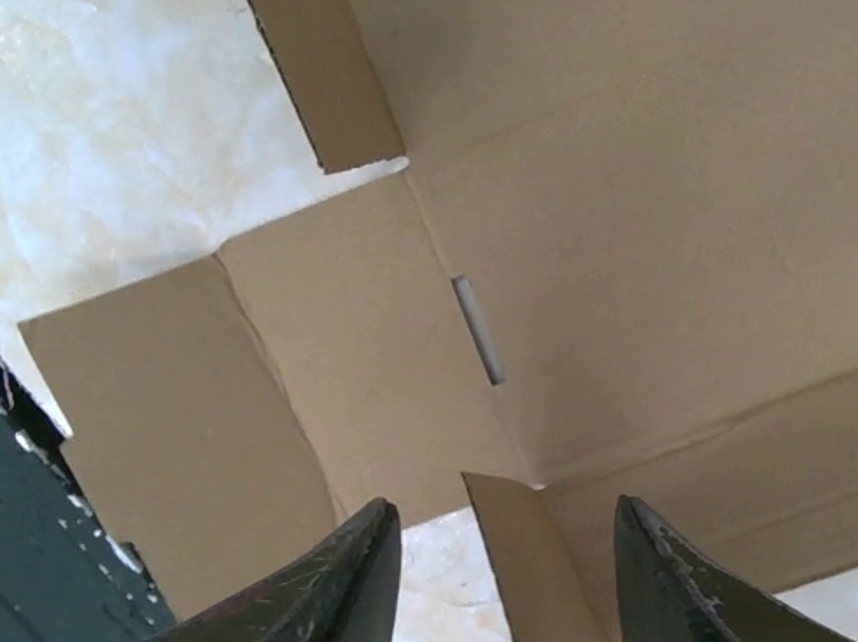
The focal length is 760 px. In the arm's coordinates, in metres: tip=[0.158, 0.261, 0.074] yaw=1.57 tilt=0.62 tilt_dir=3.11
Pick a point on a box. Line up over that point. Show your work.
Box: pixel (802, 265)
Going straight down, the gripper lands at: (506, 428)
Offset right in the picture ≈ 0.077 m
Offset up in the picture ≈ 0.045 m
Picture right, in the arm's axes = (cos(yaw), sin(yaw)) = (cos(1.57), sin(1.57)) = (0.001, 1.000)
Picture up, in the arm's axes = (-sin(yaw), cos(yaw)) = (-1.000, 0.001)
Move = offset right × picture right + offset up × picture up = 0.077 × (0.001, 1.000) + 0.045 × (-1.000, 0.001) = (-0.045, 0.077) m
Target = tip + move = (0.158, 0.261) + (-0.045, 0.077) = (0.113, 0.338) m
Length of the move = √((-0.045)² + 0.077²) = 0.089 m
Lined up before the move (within 0.02 m)? 0.089 ≥ 0.02, so no
